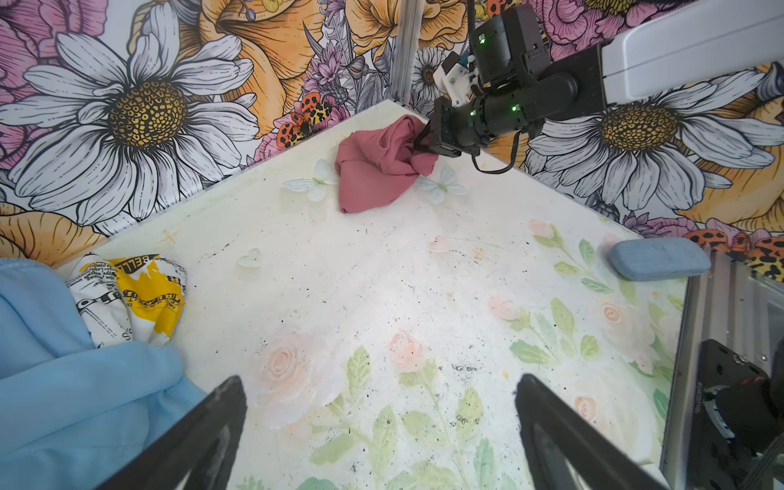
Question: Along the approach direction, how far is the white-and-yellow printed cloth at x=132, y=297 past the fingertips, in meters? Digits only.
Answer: 0.186

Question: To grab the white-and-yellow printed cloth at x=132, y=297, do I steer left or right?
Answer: left

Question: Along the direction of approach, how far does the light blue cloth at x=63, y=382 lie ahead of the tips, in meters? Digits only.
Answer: 0.090

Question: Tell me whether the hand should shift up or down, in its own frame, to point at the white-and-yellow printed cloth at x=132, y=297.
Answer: down

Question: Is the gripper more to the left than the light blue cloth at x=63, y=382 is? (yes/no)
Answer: No

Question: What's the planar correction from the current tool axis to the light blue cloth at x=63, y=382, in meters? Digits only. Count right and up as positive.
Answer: [-0.254, -0.110]

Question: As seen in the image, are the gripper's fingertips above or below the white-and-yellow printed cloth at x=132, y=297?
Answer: Below

